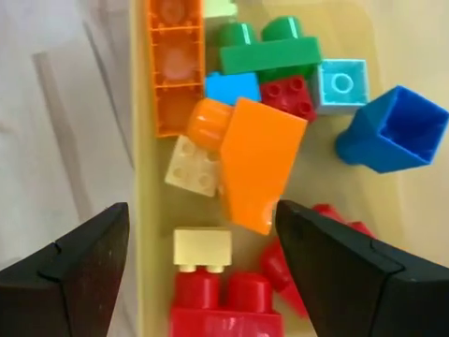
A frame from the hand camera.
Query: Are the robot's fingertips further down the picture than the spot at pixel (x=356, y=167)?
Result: Yes.
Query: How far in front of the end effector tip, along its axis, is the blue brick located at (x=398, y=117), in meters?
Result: Looking down the gripper's axis, the fingertips are behind the blue brick located at (x=398, y=117) by 0.071 m.
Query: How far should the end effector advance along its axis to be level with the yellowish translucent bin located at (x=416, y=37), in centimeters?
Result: To be level with the yellowish translucent bin located at (x=416, y=37), the gripper must still advance 15.2 cm.
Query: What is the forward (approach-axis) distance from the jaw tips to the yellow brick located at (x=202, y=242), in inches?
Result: The gripper's remaining advance to be level with the yellow brick located at (x=202, y=242) is 1.9 in.
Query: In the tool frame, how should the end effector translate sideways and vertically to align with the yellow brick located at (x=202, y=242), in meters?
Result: The sideways and vertical offset from the gripper's axis to the yellow brick located at (x=202, y=242) is 0.001 m to the right and 0.043 m down.
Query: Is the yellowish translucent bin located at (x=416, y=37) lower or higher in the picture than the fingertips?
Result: The yellowish translucent bin located at (x=416, y=37) is higher in the picture.
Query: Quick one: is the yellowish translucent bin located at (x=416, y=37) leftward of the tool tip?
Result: No
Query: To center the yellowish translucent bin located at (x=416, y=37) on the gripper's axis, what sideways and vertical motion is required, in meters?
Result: To center the yellowish translucent bin located at (x=416, y=37) on the tool axis, the gripper moves 0.167 m to the right and 0.068 m up.
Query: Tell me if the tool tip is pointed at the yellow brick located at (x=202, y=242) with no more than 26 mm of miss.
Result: No
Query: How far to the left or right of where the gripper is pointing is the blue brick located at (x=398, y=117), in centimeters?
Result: The lateral move that lines the hand up with the blue brick located at (x=398, y=117) is 11.0 cm to the right.
